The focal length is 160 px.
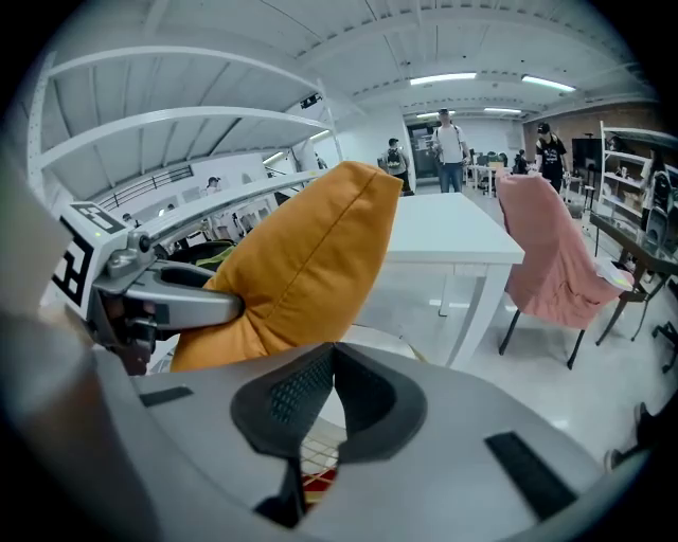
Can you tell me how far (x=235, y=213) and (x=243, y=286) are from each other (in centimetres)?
489.6

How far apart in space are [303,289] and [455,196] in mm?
777

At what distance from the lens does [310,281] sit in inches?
4.77

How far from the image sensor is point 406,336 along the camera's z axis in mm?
901

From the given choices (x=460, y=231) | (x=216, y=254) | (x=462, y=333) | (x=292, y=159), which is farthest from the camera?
(x=292, y=159)

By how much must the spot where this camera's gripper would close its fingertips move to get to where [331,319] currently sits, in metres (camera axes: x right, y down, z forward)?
(0.002, -0.011, 0.020)

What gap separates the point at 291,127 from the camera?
98.5 cm

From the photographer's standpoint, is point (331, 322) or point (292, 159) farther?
point (292, 159)

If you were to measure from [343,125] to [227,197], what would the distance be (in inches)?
197.61

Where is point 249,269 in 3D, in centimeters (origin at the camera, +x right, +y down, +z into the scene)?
(-7.5, 0.2, 12.7)

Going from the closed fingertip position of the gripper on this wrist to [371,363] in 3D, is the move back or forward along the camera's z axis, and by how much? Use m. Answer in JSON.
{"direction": "back", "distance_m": 0.034}

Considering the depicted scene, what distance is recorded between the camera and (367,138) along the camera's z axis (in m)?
3.789

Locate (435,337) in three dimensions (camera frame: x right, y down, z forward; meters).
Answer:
(0.590, 0.421, 0.825)

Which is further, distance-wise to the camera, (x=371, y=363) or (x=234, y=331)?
(x=234, y=331)

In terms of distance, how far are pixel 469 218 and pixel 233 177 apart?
457.2cm

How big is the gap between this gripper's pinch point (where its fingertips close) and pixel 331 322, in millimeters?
22

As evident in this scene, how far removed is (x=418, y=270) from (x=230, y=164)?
185.18 inches

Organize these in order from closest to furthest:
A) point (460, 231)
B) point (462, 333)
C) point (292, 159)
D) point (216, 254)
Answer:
point (460, 231) → point (462, 333) → point (216, 254) → point (292, 159)

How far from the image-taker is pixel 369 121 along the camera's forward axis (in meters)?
3.481

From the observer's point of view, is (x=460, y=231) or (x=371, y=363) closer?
(x=371, y=363)

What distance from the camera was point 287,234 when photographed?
0.121m

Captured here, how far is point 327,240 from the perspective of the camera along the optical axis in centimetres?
11.8

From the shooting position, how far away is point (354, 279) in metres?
0.125

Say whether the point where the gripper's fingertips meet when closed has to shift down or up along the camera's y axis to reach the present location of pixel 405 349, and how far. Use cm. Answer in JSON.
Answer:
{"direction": "down", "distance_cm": 17.2}

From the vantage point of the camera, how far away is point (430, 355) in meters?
0.746

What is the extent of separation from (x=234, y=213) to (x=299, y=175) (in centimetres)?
405.6

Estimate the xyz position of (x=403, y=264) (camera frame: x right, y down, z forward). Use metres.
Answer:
(0.144, -0.007, 0.334)
